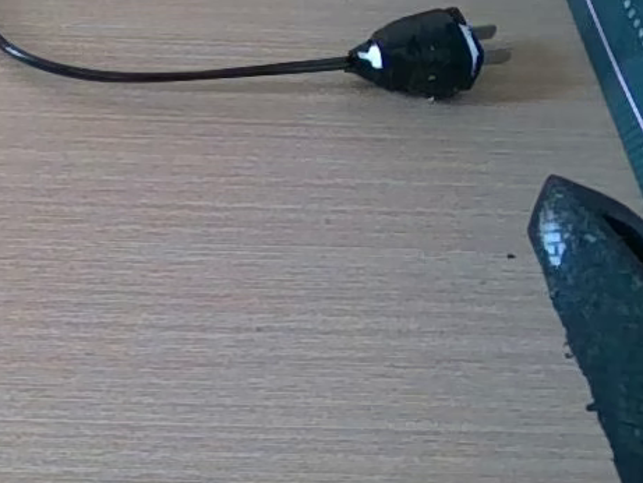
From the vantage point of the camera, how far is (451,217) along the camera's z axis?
32.9cm

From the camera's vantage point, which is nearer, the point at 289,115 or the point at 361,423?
the point at 361,423

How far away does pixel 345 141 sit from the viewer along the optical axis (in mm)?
339

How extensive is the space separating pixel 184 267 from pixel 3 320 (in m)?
0.062

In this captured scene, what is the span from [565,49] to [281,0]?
116mm

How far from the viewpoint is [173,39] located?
1.144 ft

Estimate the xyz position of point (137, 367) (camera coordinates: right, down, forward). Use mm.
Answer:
(-56, 39, 269)

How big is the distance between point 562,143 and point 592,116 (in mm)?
21

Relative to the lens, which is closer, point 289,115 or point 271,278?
point 271,278

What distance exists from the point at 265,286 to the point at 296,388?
3.6cm

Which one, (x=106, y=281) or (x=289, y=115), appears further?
(x=289, y=115)

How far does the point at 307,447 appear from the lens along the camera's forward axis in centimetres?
26.9

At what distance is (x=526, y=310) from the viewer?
0.314m

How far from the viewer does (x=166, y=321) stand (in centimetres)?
28.0

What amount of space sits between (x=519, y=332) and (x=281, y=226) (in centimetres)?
8.3

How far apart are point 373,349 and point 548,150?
0.116m

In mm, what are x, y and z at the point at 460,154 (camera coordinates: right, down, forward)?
(48, -32, 348)

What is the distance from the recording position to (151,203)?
305mm

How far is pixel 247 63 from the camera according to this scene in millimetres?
350

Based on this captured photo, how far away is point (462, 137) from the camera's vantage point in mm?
352

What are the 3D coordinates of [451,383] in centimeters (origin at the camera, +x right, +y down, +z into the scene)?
(3.8, 4.4, 29.2)
